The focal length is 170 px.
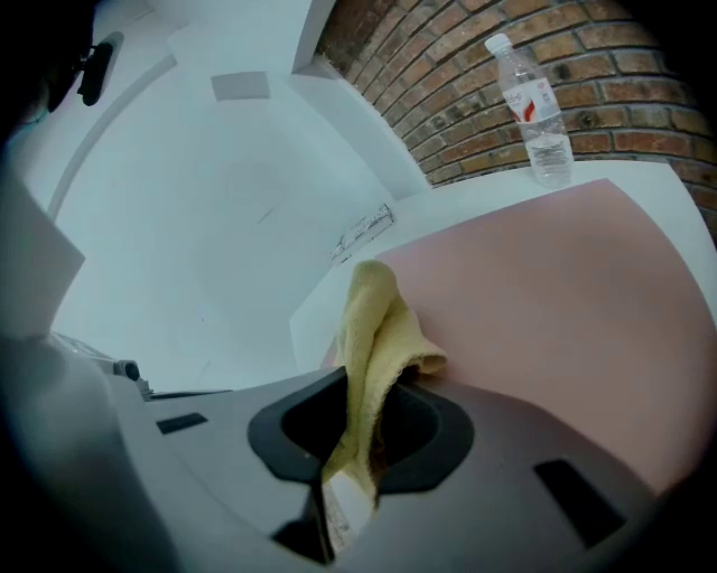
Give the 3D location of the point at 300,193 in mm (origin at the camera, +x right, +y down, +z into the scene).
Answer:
(-237, -363, 597)

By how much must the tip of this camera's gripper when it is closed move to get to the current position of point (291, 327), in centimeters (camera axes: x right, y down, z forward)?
(-21.9, 8.5, 41.4)

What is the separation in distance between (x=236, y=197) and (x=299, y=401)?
0.722 metres

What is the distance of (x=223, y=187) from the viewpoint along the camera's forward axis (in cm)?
47.1

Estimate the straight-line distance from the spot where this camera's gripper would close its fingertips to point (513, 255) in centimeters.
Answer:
15.1

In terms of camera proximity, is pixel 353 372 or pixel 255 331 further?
pixel 255 331

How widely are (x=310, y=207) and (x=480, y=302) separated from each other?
26.45 inches

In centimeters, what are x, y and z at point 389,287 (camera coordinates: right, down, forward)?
(1.8, 0.1, 10.5)

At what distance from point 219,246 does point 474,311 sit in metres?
0.743

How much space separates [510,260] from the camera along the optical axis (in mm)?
109

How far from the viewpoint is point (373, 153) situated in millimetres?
543

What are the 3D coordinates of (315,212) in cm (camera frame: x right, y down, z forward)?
(-18.3, -29.4, 63.5)

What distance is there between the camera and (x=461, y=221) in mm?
275

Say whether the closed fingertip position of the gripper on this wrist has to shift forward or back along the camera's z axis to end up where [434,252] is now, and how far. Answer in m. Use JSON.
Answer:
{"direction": "forward", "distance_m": 0.076}

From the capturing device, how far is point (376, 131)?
523 mm

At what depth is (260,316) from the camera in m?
0.613

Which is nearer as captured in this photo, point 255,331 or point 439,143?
point 439,143

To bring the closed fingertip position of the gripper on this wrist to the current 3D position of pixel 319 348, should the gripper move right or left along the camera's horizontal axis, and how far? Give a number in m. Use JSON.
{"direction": "left", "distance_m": 0.077}

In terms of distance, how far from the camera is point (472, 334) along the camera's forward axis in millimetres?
100

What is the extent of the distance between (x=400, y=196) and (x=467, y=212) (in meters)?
0.415

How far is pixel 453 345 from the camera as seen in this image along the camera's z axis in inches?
4.14

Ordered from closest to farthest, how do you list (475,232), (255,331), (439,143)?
(475,232), (439,143), (255,331)

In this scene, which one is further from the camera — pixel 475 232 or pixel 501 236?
pixel 475 232

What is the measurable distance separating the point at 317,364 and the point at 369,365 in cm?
24.6

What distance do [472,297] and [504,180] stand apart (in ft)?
1.058

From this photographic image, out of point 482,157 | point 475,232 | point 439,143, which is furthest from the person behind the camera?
point 439,143

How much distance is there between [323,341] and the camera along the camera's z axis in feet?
1.101
